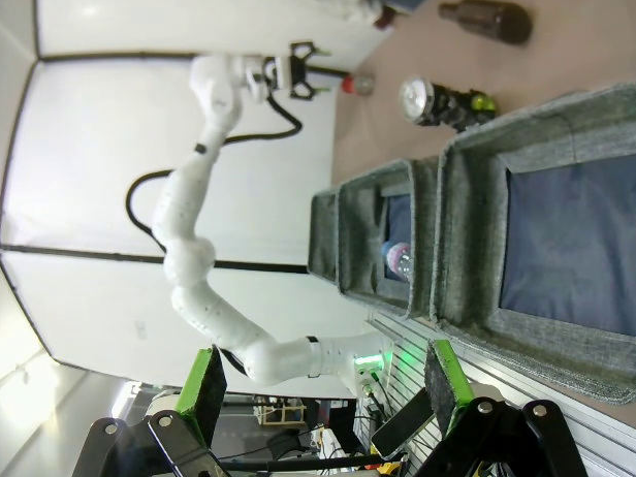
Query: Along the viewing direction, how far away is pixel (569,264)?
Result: Close to 31.1 centimeters.
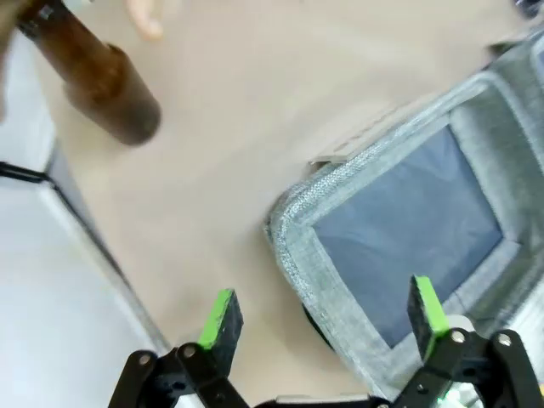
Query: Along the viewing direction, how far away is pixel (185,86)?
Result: Close to 29.4 centimeters.
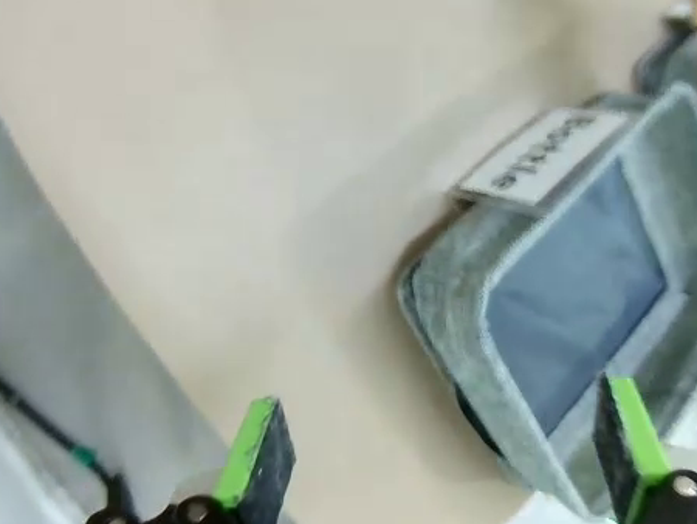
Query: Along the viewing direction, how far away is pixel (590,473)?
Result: Close to 39.0 centimeters.
